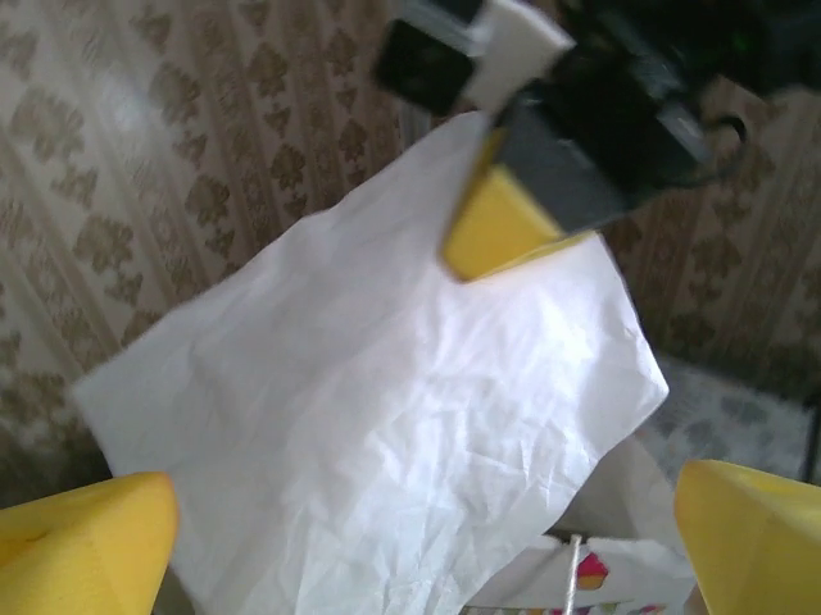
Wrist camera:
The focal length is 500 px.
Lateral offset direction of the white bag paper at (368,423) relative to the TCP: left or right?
left
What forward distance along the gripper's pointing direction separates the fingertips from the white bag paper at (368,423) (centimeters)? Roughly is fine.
6
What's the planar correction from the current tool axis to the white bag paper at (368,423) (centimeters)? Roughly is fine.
left: 2 and down: 3
